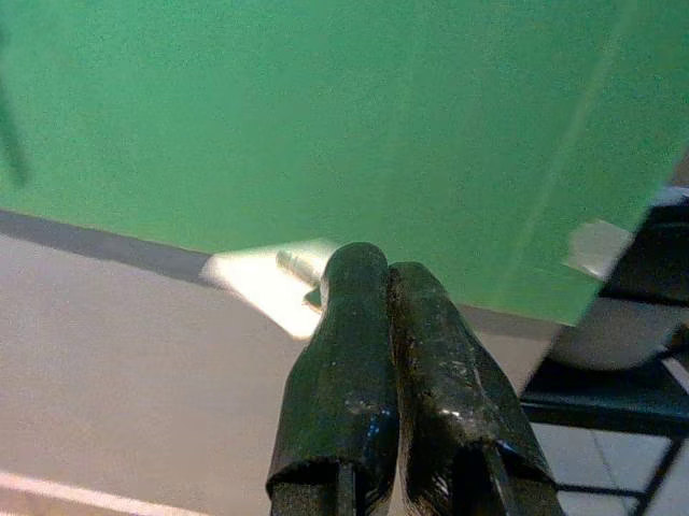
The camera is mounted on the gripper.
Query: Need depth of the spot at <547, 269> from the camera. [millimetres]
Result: 312 mm
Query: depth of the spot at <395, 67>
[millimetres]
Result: 251 mm
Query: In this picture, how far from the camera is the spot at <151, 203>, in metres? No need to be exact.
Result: 0.32 m
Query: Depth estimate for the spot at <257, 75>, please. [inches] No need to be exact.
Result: 10 in
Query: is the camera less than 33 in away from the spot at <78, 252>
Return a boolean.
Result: true
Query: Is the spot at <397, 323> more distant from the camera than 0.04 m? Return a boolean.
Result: true
